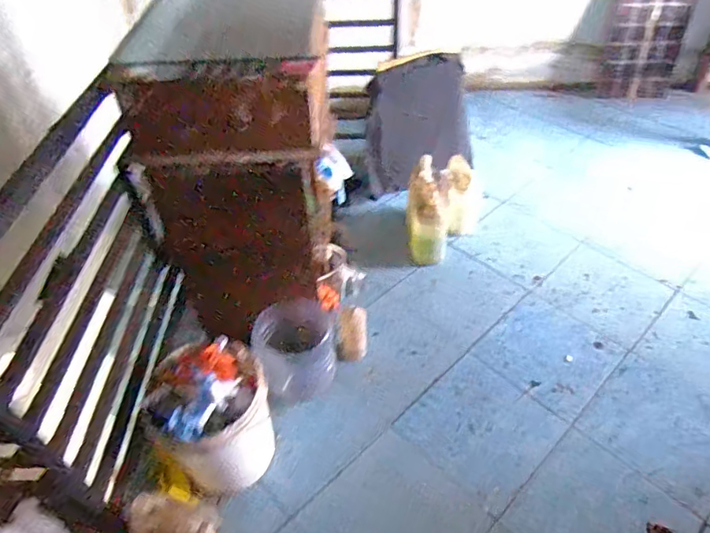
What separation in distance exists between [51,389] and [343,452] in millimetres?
850

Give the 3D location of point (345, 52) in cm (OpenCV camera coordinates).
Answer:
(-3.5, -79.1, 186.7)

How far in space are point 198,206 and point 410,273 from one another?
0.895 metres

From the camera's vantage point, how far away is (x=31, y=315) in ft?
3.127

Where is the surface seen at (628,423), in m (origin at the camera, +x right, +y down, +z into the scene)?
(0.849, 0.486, 1.568)

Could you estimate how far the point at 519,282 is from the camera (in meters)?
1.982

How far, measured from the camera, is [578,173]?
2.453 metres

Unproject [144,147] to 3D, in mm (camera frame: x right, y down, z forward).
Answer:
(-540, -304, 1296)

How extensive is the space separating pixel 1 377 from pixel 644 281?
6.663ft

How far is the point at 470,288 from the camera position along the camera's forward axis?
196.4cm

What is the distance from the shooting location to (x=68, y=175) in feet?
3.584

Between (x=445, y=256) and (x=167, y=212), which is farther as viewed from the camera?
(x=445, y=256)

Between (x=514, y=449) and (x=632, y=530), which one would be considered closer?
(x=632, y=530)

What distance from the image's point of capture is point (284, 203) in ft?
5.085

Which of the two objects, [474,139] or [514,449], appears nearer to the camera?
[514,449]

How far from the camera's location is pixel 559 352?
5.715 feet

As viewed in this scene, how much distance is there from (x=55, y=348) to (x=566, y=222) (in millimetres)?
1936

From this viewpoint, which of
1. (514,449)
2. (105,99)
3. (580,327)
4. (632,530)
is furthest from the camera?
(580,327)

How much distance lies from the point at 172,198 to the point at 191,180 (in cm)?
7.9

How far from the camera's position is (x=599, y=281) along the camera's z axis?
1948mm

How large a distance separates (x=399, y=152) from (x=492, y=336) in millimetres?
941

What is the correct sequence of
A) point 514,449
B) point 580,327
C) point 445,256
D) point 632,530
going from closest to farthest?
point 632,530, point 514,449, point 580,327, point 445,256

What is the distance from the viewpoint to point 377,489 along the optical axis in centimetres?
150.6
